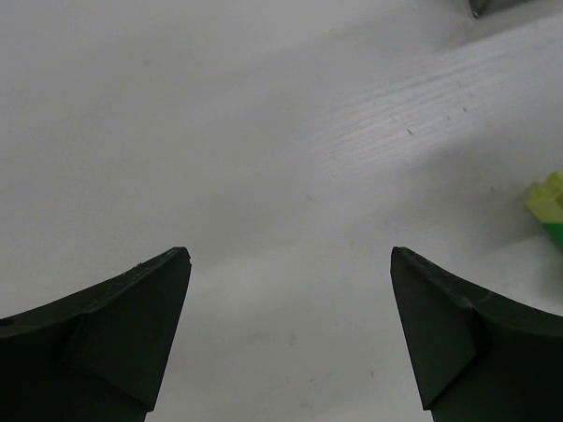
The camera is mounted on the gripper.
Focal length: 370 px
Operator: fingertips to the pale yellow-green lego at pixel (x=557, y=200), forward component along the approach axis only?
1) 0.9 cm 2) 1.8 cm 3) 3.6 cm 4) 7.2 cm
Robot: 4)
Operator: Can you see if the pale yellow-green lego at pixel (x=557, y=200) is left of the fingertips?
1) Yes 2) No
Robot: 2)
